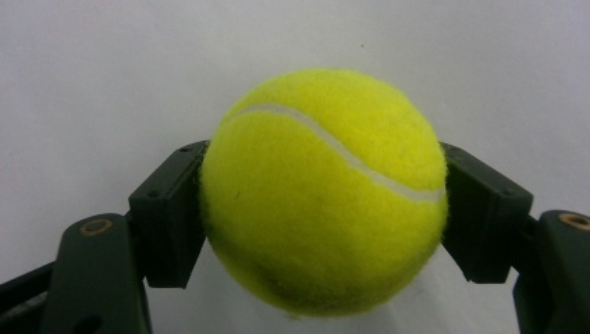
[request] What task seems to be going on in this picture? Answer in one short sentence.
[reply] The gripper seems to be grasping a tennis ball.
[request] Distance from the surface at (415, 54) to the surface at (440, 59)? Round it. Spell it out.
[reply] One centimetre
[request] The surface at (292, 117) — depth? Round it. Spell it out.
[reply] Seven centimetres
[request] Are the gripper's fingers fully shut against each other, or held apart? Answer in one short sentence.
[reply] The fingers are held apart, with something between them.
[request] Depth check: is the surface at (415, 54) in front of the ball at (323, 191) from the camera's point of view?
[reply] No
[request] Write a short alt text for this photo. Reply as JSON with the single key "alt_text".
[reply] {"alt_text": "A yellow tennis ball between two black gripper fingers against a plain pale background."}
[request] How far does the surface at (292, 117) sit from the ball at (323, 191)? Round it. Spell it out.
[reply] Two centimetres
